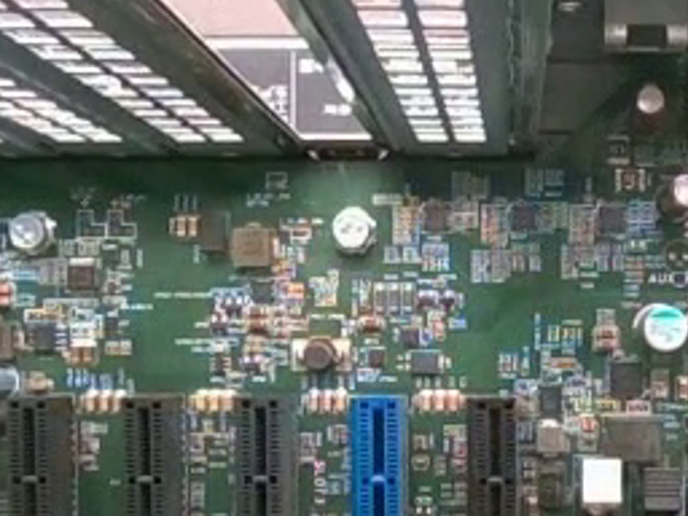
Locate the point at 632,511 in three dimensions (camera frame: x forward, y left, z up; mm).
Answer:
(181, -51, -45)

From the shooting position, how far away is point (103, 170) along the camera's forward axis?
0.206 meters

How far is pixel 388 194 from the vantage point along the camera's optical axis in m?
0.197

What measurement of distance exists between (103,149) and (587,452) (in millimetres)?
100

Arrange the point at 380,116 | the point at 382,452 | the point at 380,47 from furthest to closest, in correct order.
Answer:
the point at 382,452, the point at 380,116, the point at 380,47

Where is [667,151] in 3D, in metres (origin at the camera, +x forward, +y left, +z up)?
(0.189, -0.058, 0.019)

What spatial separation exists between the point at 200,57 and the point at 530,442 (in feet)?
0.299

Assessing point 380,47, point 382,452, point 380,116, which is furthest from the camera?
point 382,452

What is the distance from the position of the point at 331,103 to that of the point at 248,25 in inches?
0.79

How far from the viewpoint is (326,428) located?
19.5 cm

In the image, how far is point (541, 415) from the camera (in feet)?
0.618

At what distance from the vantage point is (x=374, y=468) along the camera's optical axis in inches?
7.32

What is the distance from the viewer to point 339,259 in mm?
197

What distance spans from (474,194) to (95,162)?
69 mm

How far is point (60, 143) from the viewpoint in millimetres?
196

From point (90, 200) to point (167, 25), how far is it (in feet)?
0.282

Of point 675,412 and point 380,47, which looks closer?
point 380,47

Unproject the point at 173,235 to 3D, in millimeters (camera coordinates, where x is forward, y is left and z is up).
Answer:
(202, 30, 4)

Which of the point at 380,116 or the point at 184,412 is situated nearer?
the point at 380,116

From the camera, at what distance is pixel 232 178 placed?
0.662 feet

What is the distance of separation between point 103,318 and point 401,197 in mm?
59

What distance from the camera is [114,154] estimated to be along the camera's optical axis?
0.202 meters
